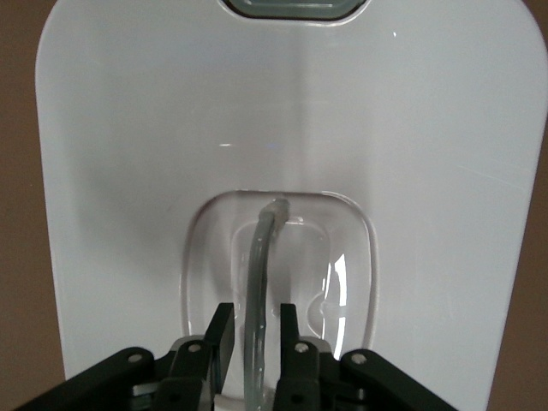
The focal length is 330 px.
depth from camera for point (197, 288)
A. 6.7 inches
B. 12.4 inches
A. 6.7 inches
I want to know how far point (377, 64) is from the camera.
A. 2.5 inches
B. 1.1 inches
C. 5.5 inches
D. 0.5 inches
C. 5.5 inches
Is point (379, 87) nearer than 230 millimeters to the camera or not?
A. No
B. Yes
B. Yes
